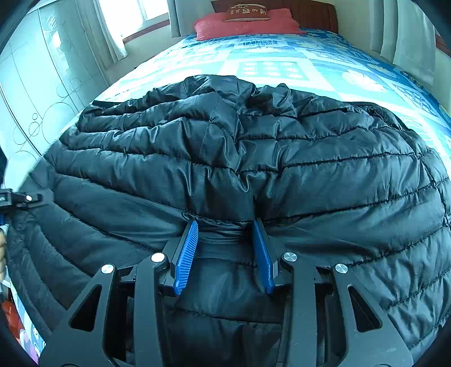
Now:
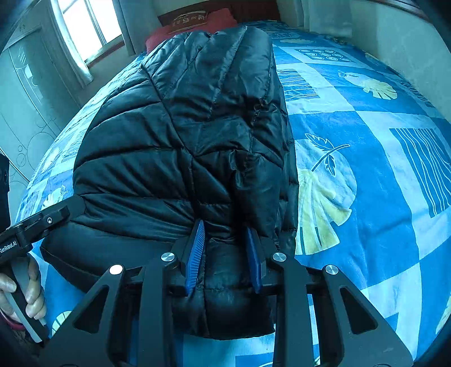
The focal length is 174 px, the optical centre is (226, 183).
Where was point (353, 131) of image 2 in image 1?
out of view
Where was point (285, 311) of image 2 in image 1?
on the gripper
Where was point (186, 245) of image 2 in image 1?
on the gripper
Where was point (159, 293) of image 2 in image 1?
on the gripper
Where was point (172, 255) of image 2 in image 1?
on the gripper
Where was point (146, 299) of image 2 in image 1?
on the gripper
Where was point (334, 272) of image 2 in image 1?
on the gripper
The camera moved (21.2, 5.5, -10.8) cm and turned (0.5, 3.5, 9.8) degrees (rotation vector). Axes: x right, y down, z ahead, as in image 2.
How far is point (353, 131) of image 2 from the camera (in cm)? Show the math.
In image 1: out of view, so can't triangulate
Estimated depth: about 17.6 cm
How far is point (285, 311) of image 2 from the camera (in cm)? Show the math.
In image 1: it moves with the camera, so can't triangulate
Estimated depth: about 4.4 cm
